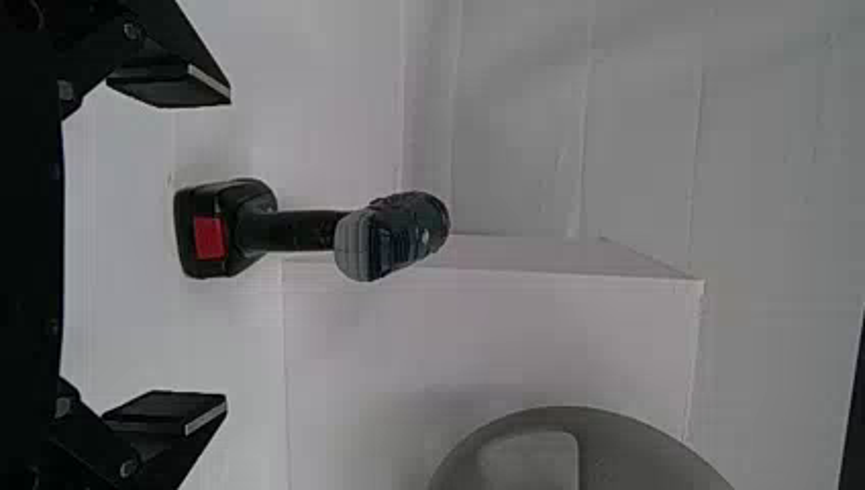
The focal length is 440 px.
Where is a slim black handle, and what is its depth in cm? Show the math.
Position in the image: (290, 231)
Edges: (291, 213), (291, 250)
Size in the image = 250 - 213 = 37 px
True size ~ 2.5 cm
Depth = focal length * true size / size in the image = 440 * 2.5 / 37 = 29.7 cm
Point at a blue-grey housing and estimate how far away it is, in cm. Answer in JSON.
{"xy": [394, 237], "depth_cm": 26.7}
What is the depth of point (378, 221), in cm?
26.2
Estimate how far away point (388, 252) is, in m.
0.264
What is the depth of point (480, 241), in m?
0.604
